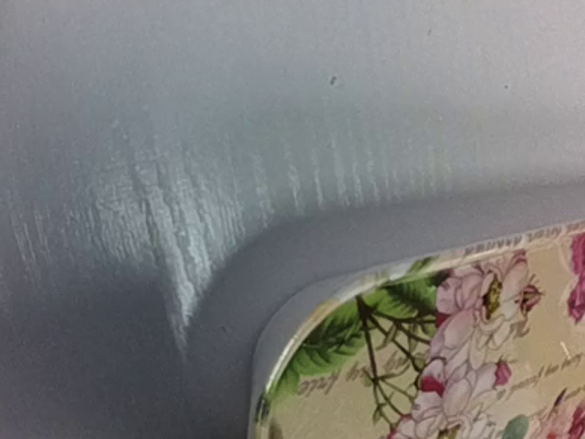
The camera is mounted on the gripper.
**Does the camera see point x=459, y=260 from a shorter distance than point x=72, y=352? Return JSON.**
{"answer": false}

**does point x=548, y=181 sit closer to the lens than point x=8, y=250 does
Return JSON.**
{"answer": false}

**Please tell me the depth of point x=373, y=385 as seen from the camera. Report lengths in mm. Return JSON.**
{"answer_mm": 106}

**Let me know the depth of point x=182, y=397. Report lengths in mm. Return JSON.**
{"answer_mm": 87}

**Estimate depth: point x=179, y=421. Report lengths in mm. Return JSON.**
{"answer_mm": 88}

